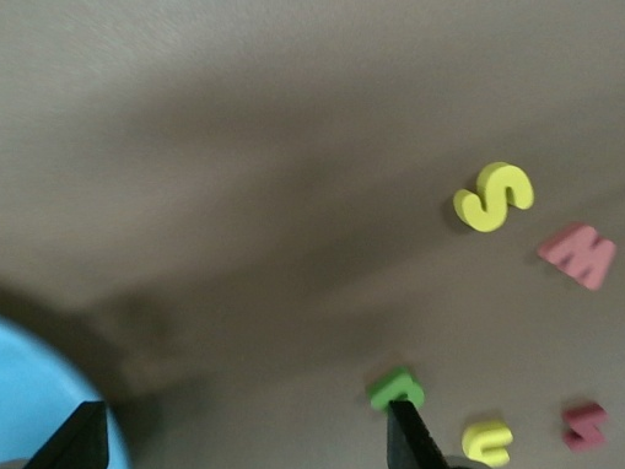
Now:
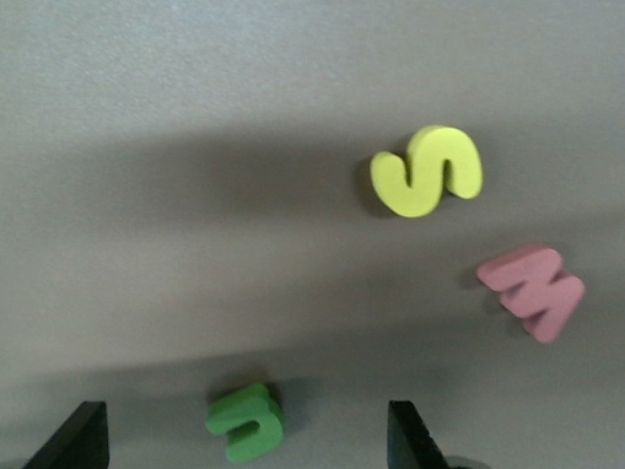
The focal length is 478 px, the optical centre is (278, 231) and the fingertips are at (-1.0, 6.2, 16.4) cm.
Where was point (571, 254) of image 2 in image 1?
[600, 223]
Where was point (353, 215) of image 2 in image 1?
[447, 237]
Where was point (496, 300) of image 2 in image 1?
[554, 267]
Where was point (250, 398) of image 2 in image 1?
[399, 378]
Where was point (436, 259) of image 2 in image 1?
[508, 251]
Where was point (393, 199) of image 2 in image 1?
[476, 222]
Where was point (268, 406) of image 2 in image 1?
[411, 380]
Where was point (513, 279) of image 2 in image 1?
[565, 252]
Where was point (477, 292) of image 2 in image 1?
[539, 266]
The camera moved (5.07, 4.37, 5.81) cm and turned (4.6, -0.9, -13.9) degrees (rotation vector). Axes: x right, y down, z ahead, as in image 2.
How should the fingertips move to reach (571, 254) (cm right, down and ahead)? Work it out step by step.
In image 1: (600, 223)
Lens distortion: small
With the camera's turn undone = (600, 223) rotated by (-4.6, 0.9, 13.9) degrees = (601, 341)
Parallax in y = 341 - 254 = 87 px
Pixels from centre = 341 - 231 = 110 px
Depth = (focal length · move down - pixels from centre · move ahead) / parallax = (478 · 4.37 - 110 · 5.81) / 87 = (2088.86 - 639.1) / 87 = 1449.76 / 87 = 16.7 cm
Right of the camera ≈ 10.4 cm
Down from the camera ≈ 0.8 cm
From the fingertips = (right, down, depth) - fingertips = (10.4, 0.8, 16.7) - (-1.0, 6.2, 16.4) = (11.4, -5.4, 0.3) cm
Would closing now pinch that exact spot? no
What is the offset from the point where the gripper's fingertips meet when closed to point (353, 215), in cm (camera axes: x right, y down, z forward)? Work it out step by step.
In image 1: (447, 237)
Lens distortion: small
With the camera's turn undone = (447, 237) rotated by (-4.6, 0.9, 13.9) degrees = (446, 317)
Parallax in y = 317 - 215 = 102 px
Pixels from centre = 317 - 231 = 86 px
Depth = (focal length · move down - pixels from centre · move ahead) / parallax = (478 · 4.37 - 86 · 5.81) / 102 = (2088.86 - 499.66) / 102 = 1589.2 / 102 = 15.6 cm
Right of the camera = (x - centre x) · depth / focal length = (353 - 278) · 15.6 / 478 = 2.4 cm
Down from the camera = (y - centre y) · depth / focal length = (215 - 231) · 15.6 / 478 = -0.5 cm
From the fingertips = (right, down, depth) - fingertips = (2.4, -0.5, 15.6) - (-1.0, 6.2, 16.4) = (3.4, -6.7, -0.8) cm
Would closing now pinch that exact spot? no
